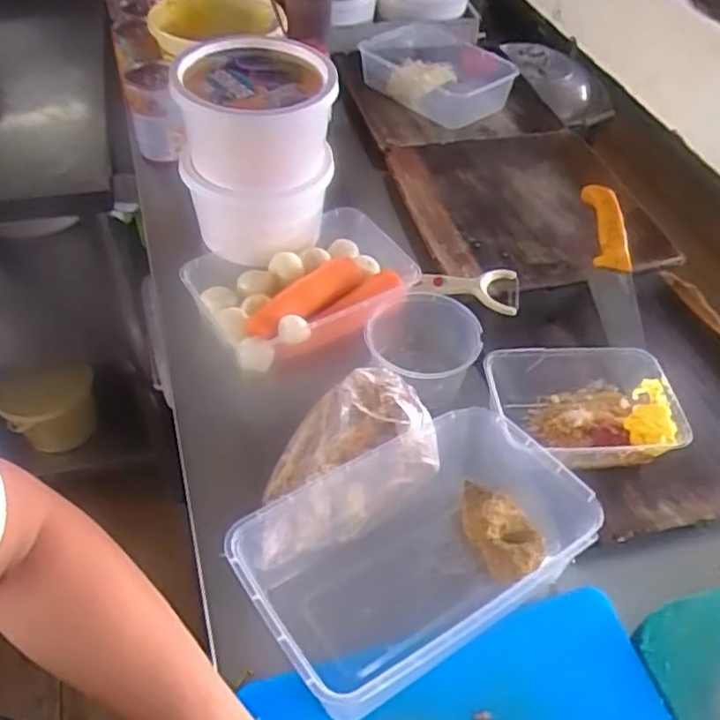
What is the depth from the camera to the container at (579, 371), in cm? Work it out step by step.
Edge pixels: (492, 409), (680, 405)
Physical size across the line of sight ≈ 17.9 cm
Apparent size = sqrt((680 - 492)^2 + (409 - 405)^2) = 188 px
Focal length ≈ 680 px
Depth = focal length * physical size / apparent size = 680 * 17.9 / 188 = 64.7 cm
